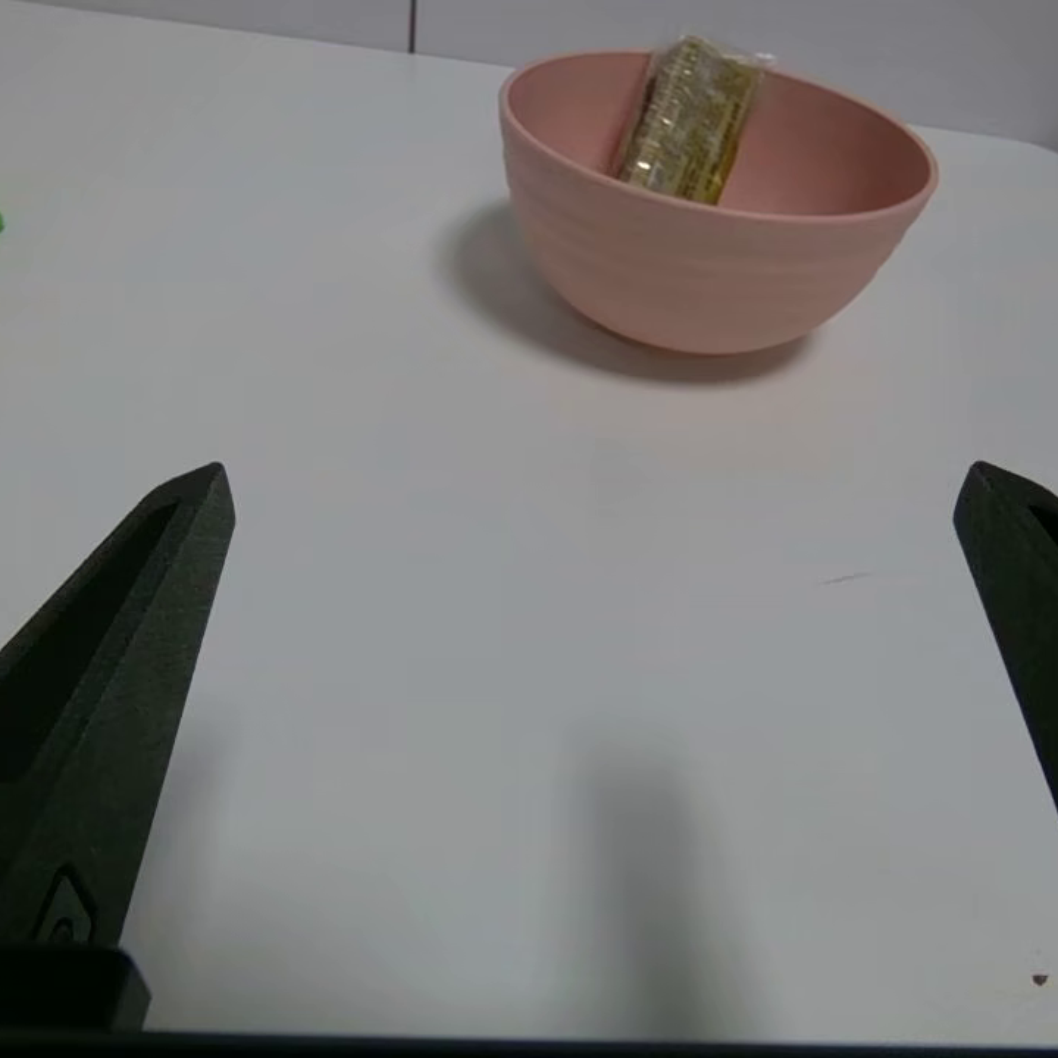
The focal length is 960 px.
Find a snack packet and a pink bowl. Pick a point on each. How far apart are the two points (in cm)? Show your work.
Snack packet: at (691, 116), depth ≈ 33.9 cm
Pink bowl: at (713, 250), depth ≈ 28.4 cm
Gap across the image ≈ 6.5 cm
Depth gap = 33.9 − 28.4 = 5.5 cm
Straight-line distance = √(gap across the image² + depth gap²) = √(6.5² + 5.5²) = 8.5 cm
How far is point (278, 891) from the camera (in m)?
0.19
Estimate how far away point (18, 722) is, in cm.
8.0
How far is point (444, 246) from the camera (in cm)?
39.5
